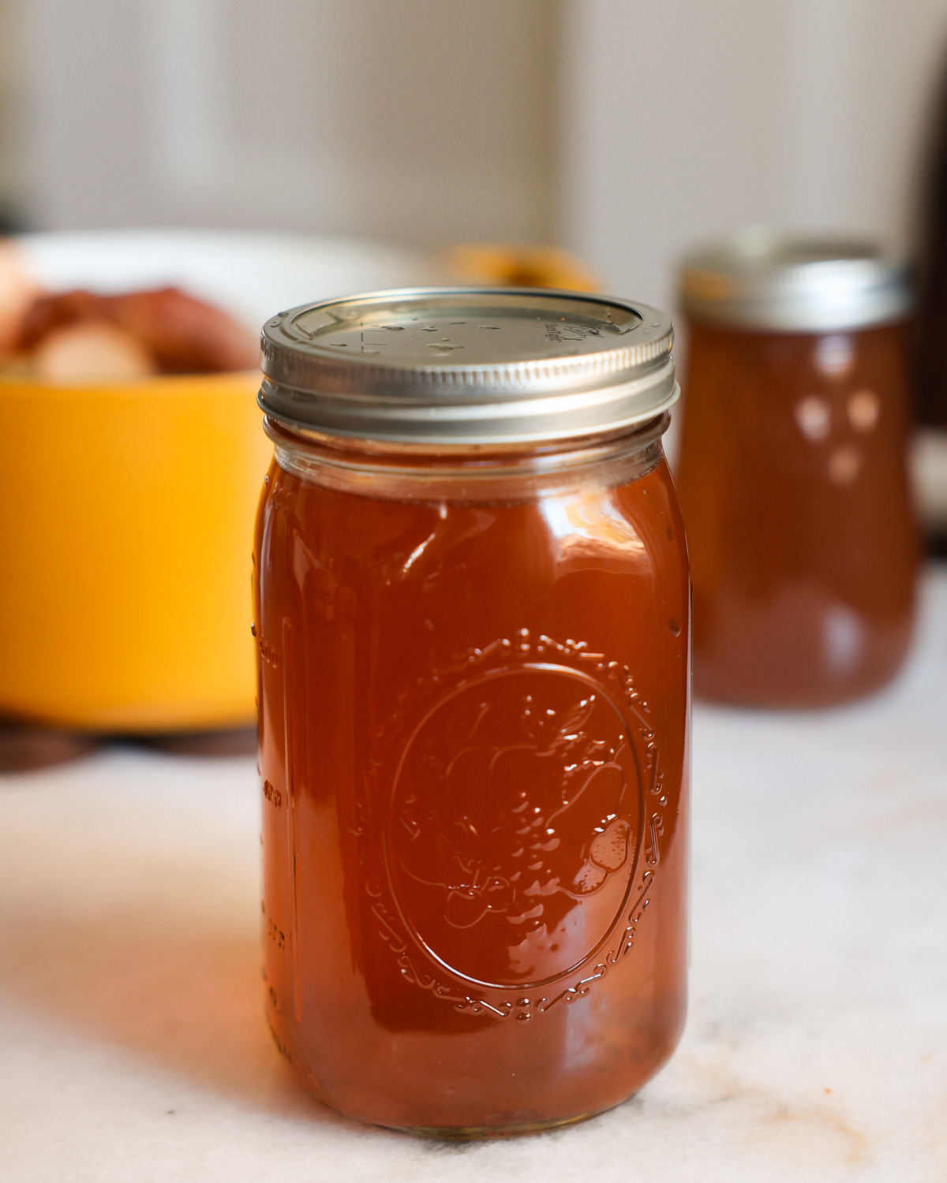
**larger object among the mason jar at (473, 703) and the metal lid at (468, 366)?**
mason jar

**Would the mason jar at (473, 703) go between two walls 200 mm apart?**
Yes.

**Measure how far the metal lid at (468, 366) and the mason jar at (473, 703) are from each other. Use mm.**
73

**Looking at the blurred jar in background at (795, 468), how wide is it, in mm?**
74

